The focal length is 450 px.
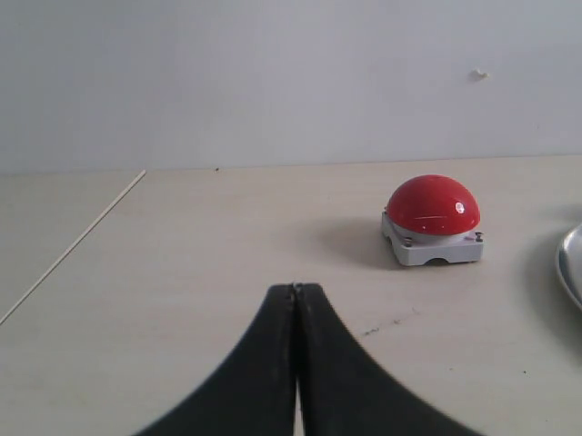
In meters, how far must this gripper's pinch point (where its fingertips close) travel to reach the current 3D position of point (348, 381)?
0.048

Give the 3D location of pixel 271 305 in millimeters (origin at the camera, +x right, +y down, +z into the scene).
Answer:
(-4, 24, 101)

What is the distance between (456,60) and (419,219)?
286mm

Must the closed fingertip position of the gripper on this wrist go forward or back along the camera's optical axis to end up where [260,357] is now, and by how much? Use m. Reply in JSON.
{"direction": "back", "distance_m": 0.039}

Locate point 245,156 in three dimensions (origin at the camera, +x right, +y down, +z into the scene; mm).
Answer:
(-70, -66, 721)

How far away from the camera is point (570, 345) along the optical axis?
353mm

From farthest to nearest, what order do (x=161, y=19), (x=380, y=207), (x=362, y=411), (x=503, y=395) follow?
(x=161, y=19), (x=380, y=207), (x=503, y=395), (x=362, y=411)

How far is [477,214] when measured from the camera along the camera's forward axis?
453 millimetres

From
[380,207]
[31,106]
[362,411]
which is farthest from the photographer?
[31,106]

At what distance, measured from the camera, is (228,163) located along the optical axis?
730 millimetres

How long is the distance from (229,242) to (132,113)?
30.7 cm

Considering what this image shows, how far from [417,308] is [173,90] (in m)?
0.477

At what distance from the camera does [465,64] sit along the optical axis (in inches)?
24.20

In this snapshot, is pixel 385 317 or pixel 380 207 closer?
pixel 385 317

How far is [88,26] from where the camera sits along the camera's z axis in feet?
2.100

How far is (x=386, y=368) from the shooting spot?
1.145 feet

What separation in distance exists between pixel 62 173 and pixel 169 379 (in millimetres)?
543

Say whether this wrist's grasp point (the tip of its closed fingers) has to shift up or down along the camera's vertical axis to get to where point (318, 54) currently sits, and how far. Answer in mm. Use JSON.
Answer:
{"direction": "up", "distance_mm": 233}

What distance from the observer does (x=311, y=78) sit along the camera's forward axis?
2.117 feet

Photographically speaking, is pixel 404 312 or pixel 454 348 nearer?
pixel 454 348

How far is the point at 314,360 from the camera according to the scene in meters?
0.080

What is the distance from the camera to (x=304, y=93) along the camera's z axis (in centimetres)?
65.8

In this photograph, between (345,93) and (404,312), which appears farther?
(345,93)

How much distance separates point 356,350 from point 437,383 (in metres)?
0.289

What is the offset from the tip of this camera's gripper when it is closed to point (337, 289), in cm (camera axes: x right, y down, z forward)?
(4.5, 5.8, 31.8)

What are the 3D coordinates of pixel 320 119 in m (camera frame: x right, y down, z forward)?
(0.047, -0.118, 0.676)

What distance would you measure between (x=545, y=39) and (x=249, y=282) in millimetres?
490
